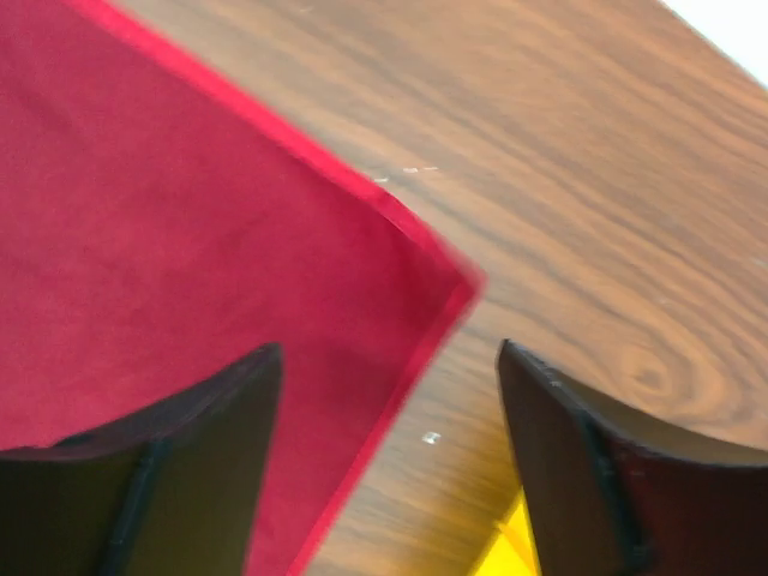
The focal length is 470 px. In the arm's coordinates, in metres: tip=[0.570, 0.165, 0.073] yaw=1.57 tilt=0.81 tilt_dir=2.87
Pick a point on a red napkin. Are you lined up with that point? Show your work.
Red napkin: pixel (180, 233)
Spot straight below the gripper: (359, 326)
Offset right in the image ≈ -0.067 m
Offset up in the image ≈ 0.039 m
Image right, in the arm's axes = (cos(yaw), sin(yaw)) = (cos(1.57), sin(1.57)) = (0.001, 1.000)
Image up, in the arm's axes = (-sin(yaw), cos(yaw)) = (-1.000, 0.001)
Move = offset right × image right + offset up × image up = -0.067 × (0.001, 1.000) + 0.039 × (-1.000, 0.001) = (-0.039, -0.067) m
New position = tip + move = (0.570, 0.165) + (-0.039, -0.067) = (0.531, 0.098) m
Length of the move = √((-0.039)² + (-0.067)²) = 0.078 m
Lined up (within 0.02 m)? 0.078 ≥ 0.02, so no
